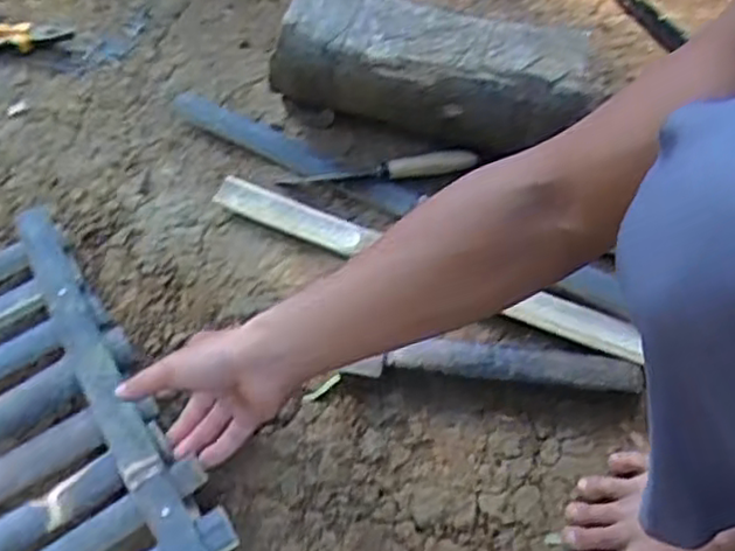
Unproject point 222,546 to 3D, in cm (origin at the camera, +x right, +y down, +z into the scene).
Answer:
(-11.0, 20.7, 59.0)

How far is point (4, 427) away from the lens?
0.679 metres

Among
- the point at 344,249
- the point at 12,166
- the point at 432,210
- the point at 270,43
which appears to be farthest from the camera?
the point at 270,43

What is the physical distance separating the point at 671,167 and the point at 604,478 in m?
0.396

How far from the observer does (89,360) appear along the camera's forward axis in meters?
0.678

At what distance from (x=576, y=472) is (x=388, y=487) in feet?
0.513

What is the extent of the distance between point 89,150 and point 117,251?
15.0 centimetres

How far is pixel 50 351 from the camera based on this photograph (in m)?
0.702

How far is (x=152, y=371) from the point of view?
58.8 centimetres

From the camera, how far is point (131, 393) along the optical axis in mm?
599

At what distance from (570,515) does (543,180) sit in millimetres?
307

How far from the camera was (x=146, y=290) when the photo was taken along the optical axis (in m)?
0.746

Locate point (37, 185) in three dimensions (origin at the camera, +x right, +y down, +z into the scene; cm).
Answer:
(-35.6, -9.8, 83.4)

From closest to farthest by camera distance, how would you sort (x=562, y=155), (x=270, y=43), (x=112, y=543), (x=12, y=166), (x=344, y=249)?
(x=562, y=155)
(x=112, y=543)
(x=344, y=249)
(x=12, y=166)
(x=270, y=43)

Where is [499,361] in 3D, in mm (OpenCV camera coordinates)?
(113, 73, 667)

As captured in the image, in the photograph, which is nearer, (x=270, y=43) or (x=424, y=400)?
(x=424, y=400)

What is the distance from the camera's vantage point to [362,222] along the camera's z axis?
2.484 feet

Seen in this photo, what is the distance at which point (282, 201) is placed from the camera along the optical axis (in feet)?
2.508

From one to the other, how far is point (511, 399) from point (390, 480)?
4.95 inches

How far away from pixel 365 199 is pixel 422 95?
0.379 feet

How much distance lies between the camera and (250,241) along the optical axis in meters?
0.755

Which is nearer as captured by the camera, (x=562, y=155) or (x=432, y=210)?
(x=562, y=155)

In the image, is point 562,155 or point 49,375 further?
point 49,375
